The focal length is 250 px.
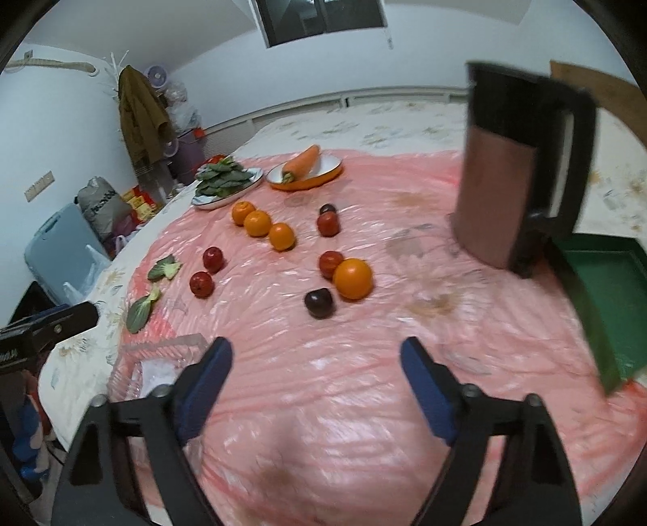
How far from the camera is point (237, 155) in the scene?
89.4 cm

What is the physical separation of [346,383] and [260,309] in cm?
12.7

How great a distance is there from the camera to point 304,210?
1.321 feet

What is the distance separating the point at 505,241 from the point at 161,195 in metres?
2.128

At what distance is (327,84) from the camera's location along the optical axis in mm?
1511

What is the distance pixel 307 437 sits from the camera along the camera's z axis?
148mm

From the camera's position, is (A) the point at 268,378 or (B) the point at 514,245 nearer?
(A) the point at 268,378

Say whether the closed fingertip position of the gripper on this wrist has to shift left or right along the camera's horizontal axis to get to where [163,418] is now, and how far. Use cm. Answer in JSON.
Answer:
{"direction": "left", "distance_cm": 4.8}

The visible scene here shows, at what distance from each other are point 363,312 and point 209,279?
199 mm

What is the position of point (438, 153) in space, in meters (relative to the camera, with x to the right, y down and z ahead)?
(0.274, -0.265, 0.467)

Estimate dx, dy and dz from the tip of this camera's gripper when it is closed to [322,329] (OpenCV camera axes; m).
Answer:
(0.004, 0.016, 0.093)

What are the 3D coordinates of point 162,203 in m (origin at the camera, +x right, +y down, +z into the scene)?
(-1.172, -0.517, 1.583)

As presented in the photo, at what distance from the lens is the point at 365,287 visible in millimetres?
238

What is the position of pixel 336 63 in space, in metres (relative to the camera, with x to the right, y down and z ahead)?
(0.146, -1.557, 1.372)

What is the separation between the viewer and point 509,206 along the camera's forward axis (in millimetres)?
201

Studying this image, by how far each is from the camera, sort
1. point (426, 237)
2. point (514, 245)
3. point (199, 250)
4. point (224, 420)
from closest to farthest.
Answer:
point (224, 420) → point (514, 245) → point (426, 237) → point (199, 250)

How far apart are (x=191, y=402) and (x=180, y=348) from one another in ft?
0.629

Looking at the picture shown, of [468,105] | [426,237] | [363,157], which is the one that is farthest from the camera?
[363,157]

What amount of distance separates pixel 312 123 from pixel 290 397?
1123mm

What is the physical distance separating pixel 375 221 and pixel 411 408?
25.4 cm

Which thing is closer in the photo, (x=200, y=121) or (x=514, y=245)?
(x=514, y=245)

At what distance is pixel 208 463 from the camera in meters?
0.143

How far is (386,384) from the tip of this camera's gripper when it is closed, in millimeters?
81

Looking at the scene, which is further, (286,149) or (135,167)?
(135,167)

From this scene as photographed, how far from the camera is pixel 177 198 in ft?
2.234

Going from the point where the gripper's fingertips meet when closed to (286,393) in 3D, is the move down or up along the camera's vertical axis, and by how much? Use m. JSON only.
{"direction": "down", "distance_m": 0.060}

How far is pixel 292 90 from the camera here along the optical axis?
1579 millimetres
